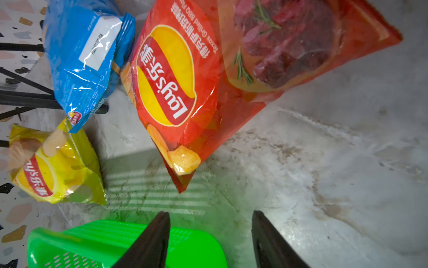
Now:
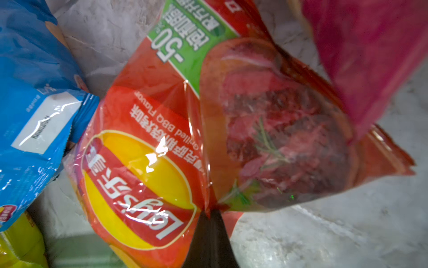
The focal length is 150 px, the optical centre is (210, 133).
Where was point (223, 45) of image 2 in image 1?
out of view
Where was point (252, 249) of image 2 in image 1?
[256, 155]
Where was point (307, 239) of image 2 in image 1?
[305, 144]
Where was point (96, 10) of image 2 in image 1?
out of view
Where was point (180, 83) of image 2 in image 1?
out of view
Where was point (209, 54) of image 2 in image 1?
out of view
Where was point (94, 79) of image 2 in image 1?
hidden
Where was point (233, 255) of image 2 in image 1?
on the gripper
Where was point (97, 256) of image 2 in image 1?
[135, 170]
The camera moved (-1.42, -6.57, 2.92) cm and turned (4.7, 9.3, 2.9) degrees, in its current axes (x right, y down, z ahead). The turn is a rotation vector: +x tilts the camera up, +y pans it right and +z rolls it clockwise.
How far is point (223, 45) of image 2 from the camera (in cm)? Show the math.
Same point in image 1: out of view, so can't triangulate
Depth ~ 7.7 cm
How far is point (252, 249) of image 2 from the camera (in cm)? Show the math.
Same point in image 1: (256, 155)
Lens distortion: small, but non-square pixels can throw off triangulation
Depth ~ 14.0 cm
